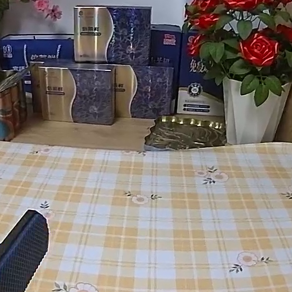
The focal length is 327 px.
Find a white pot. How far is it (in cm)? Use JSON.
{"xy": [254, 117], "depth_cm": 77.4}
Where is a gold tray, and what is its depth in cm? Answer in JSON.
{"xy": [184, 131], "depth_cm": 92.1}
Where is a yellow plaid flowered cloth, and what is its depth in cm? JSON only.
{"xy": [179, 242], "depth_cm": 47.7}
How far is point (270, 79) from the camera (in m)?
0.670
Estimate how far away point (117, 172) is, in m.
0.645
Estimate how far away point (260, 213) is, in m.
0.555
